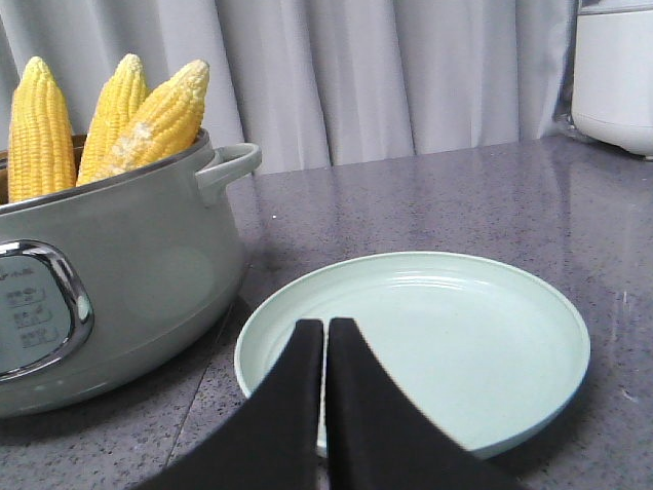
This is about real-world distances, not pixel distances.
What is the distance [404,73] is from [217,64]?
0.887 feet

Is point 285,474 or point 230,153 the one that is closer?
point 285,474

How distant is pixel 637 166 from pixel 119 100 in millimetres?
547

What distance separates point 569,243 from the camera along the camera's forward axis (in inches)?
17.12

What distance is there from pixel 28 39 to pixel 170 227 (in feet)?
1.977

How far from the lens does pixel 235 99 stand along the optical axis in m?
0.753

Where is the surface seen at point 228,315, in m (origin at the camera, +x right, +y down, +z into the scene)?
(-0.076, 0.055, 0.401)

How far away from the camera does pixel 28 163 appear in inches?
15.77

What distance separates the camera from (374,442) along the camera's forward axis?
0.231 ft

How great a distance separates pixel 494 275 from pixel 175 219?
0.214m

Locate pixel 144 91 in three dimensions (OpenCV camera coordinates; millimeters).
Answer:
(-157, -132, 438)

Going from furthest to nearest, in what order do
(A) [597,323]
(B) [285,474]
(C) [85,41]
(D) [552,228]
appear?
(C) [85,41]
(D) [552,228]
(A) [597,323]
(B) [285,474]

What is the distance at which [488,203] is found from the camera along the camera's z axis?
21.57 inches

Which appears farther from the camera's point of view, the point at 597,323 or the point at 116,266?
the point at 597,323

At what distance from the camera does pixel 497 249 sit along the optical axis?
1.455 ft

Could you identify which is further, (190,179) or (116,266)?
(190,179)

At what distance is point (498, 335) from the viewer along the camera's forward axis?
31.3 centimetres

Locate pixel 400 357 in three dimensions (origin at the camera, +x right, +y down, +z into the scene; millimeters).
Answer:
(45, 69, 313)

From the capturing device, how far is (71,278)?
10.70 inches

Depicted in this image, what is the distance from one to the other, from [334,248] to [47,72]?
300 mm

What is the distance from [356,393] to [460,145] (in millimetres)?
740

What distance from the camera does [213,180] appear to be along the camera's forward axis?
1.084 feet

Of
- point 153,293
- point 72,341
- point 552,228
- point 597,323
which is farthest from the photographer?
point 552,228
